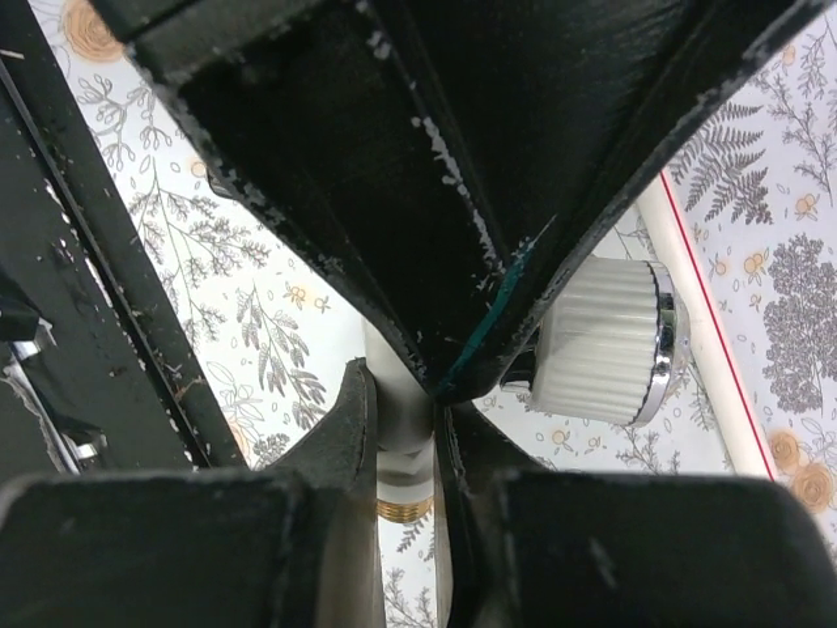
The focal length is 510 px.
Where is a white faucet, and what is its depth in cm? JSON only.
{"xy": [602, 342], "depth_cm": 10.5}
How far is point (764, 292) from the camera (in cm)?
37.0
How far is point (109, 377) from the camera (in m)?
0.305
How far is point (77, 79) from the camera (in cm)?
29.6
